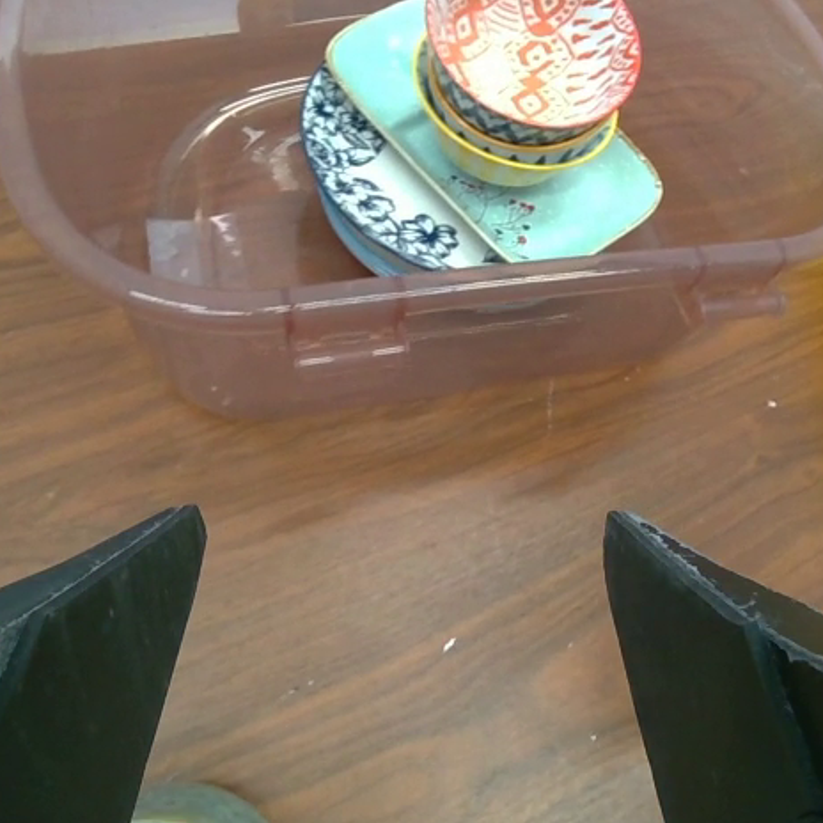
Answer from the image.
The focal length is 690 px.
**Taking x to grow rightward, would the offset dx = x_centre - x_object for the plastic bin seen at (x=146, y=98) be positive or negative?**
Positive.

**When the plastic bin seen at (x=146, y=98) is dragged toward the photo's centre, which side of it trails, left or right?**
Left.

